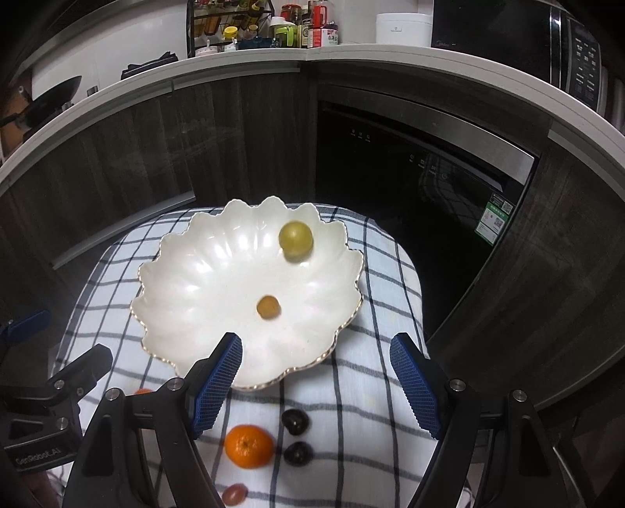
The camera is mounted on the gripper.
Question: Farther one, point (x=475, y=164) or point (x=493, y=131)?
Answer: point (x=475, y=164)

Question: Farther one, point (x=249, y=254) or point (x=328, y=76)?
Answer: point (x=328, y=76)

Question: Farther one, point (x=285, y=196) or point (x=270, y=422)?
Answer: point (x=285, y=196)

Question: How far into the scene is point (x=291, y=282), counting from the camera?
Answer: about 328 mm

